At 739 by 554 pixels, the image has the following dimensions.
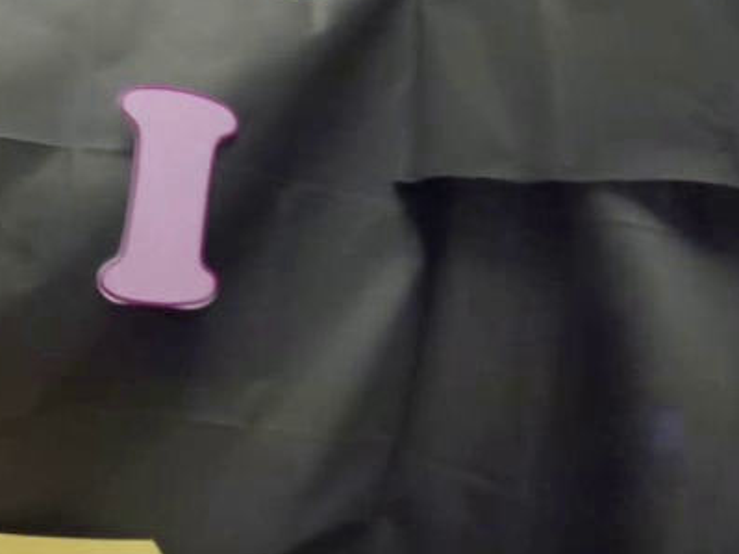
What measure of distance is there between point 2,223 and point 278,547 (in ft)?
2.239

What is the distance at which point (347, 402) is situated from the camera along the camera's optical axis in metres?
0.916

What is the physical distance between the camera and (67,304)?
677 mm

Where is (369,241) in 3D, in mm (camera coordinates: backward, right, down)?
(-957, 2, -62)

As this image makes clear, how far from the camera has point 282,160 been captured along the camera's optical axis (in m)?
0.860

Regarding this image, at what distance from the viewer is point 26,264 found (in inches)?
25.43

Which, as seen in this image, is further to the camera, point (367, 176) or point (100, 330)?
point (367, 176)

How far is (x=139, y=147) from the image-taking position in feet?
2.371

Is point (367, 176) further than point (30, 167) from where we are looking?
Yes

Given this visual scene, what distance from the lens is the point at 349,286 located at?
3.059 ft

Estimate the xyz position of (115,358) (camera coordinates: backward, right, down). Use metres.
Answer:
(-0.717, -0.319, 0.115)

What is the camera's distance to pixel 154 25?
0.754m

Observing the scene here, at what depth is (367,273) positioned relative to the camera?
0.953 metres

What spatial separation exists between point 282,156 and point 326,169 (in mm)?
79

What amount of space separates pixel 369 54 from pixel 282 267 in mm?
448

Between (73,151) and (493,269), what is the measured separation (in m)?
0.624

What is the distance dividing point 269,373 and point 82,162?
416 millimetres

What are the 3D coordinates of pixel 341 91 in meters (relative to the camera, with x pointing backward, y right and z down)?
(-0.935, -0.023, -0.328)

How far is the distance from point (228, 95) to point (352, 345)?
0.445 meters

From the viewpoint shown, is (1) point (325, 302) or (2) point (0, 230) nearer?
(2) point (0, 230)

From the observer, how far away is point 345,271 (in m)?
0.928
